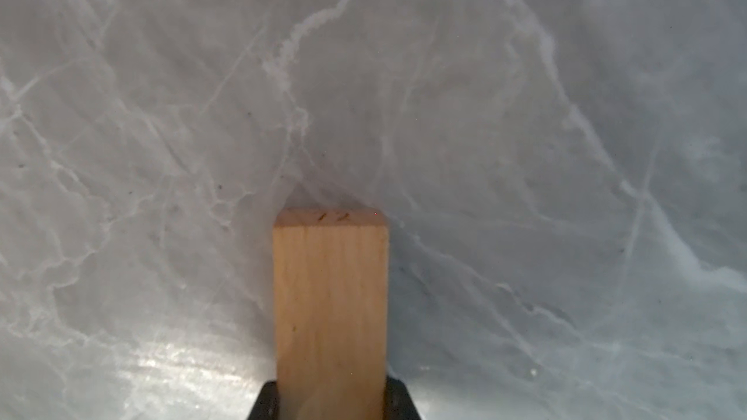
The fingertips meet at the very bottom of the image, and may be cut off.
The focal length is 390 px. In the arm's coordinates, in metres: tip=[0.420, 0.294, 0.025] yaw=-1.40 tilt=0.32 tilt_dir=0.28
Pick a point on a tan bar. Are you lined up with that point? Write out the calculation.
Tan bar: at (331, 299)
Spot straight below the gripper: (330, 402)
Gap right in the picture ≈ 0.001 m
Gap up in the picture ≈ 0.027 m
Picture right, in the arm's axes = (cos(yaw), sin(yaw)) = (cos(-1.40), sin(-1.40)) = (0.170, -0.985)
Picture up, in the arm's axes = (-sin(yaw), cos(yaw)) = (0.985, 0.170)
Move = gap right × picture right + gap up × picture up = 0.001 × (0.170, -0.985) + 0.027 × (0.985, 0.170) = (0.027, 0.004) m
Goal = tip + move = (0.420, 0.294) + (0.027, 0.004) = (0.447, 0.298) m
Length of the move = √(0.027² + 0.004²) = 0.027 m
Lined up (within 0.02 m)? 0.027 ≥ 0.02, so no
